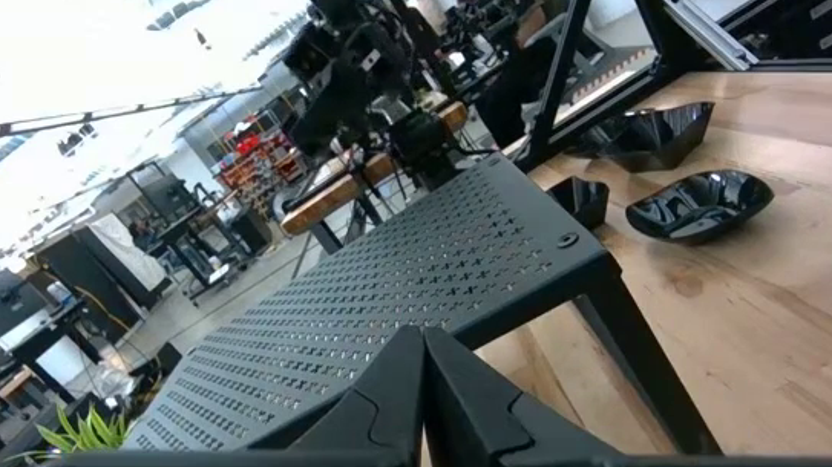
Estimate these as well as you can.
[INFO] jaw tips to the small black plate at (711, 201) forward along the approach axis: 27.2 cm
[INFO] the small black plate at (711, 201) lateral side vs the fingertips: right
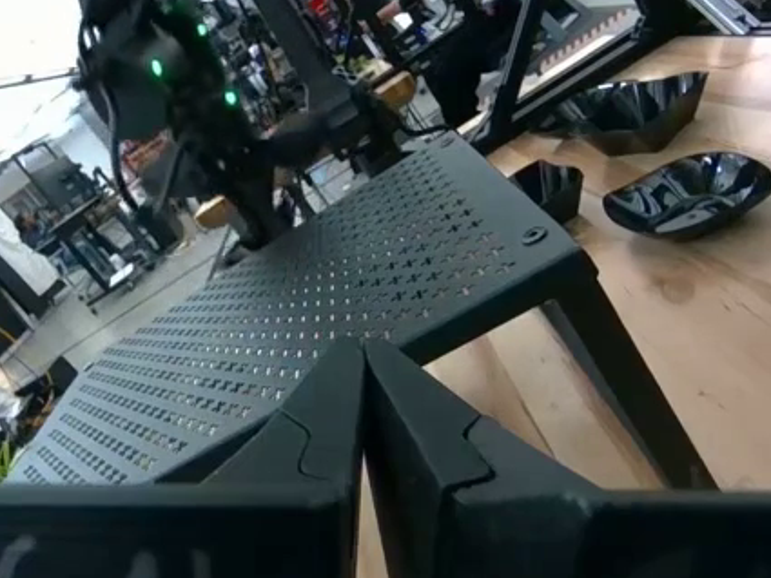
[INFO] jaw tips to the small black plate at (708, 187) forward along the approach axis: 27.1 cm
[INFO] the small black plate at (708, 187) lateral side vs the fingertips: right
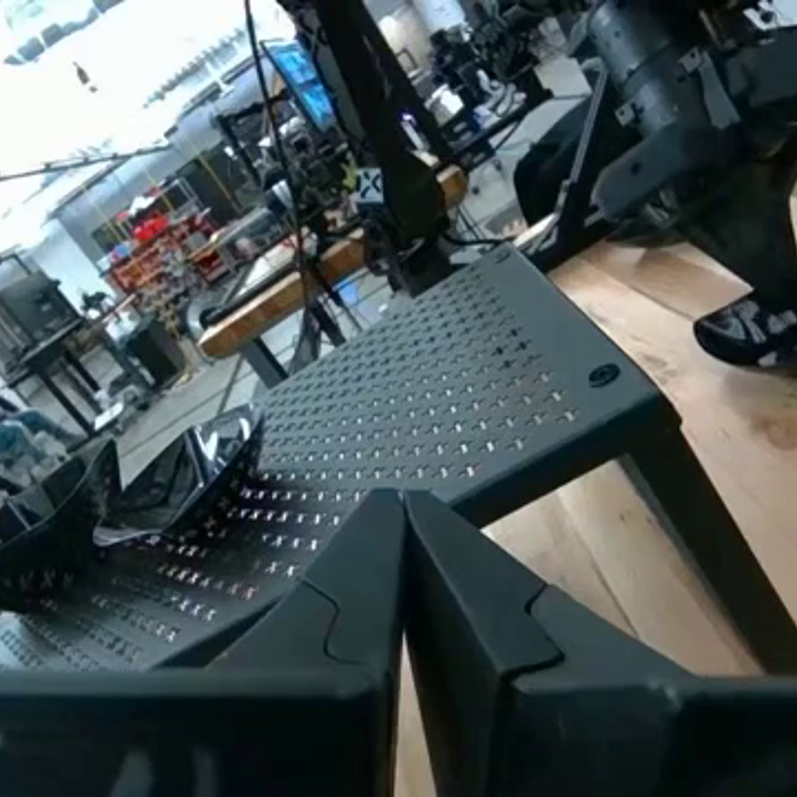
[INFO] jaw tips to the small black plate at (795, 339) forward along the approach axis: 26.2 cm
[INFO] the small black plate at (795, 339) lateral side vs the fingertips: right
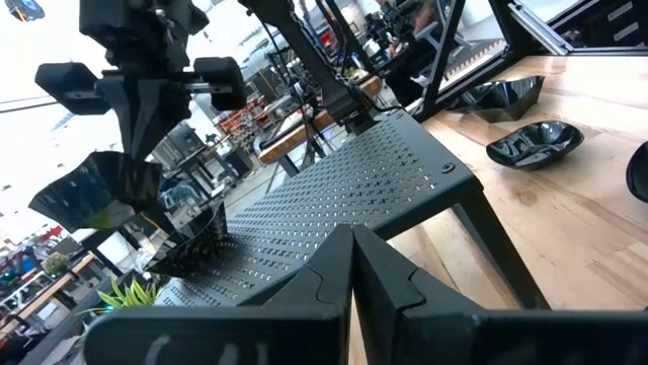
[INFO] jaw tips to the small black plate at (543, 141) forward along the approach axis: 27.2 cm
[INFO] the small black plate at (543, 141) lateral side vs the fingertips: right
